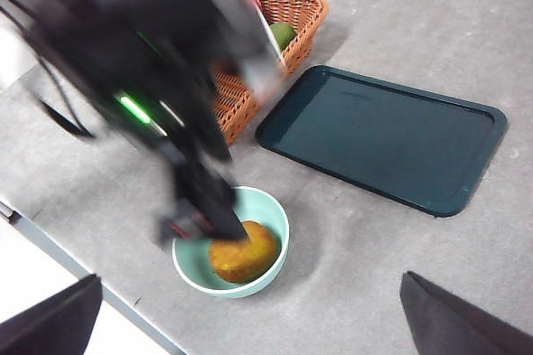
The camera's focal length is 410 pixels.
| end effector tip to the mint-teal bowl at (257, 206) distance | 0.32 metres |
